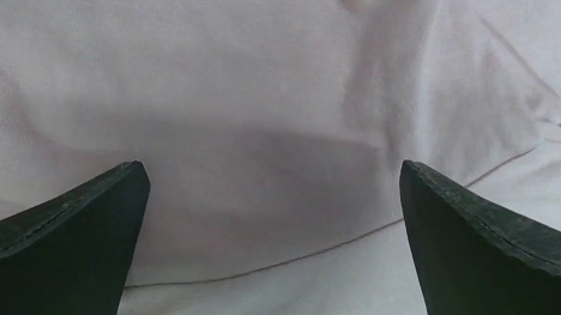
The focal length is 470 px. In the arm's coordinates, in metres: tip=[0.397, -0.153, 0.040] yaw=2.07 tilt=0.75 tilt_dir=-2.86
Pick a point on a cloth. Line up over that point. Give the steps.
Cloth: at (265, 42)
Spot straight below the gripper: (262, 154)
Offset right in the picture ≈ 0.001 m
Offset up in the picture ≈ 0.041 m
Picture right, in the arm's axes = (cos(yaw), sin(yaw)) = (cos(2.07), sin(2.07)) = (-0.479, 0.878)
Picture up, in the arm's axes = (-sin(yaw), cos(yaw)) = (-0.878, -0.479)
Move = offset right × picture right + offset up × picture up = 0.001 × (-0.479, 0.878) + 0.041 × (-0.878, -0.479) = (-0.036, -0.019) m
Target = tip + move = (0.397, -0.153) + (-0.036, -0.019) = (0.361, -0.172) m
Length of the move = √((-0.036)² + (-0.019)²) = 0.041 m
Lined up to begin with (within 0.02 m)? 0.041 ≥ 0.02, so no
